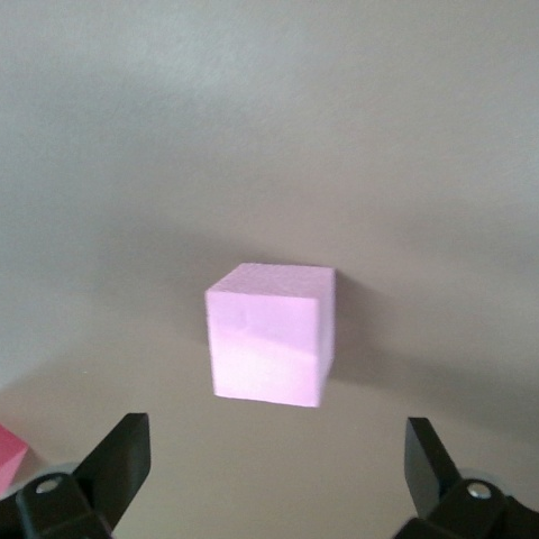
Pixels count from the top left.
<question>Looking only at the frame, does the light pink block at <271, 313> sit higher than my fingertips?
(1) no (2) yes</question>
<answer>2</answer>
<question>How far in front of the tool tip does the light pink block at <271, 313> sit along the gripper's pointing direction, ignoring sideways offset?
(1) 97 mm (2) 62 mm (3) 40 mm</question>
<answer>2</answer>
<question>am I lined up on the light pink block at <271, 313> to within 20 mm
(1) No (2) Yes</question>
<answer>1</answer>
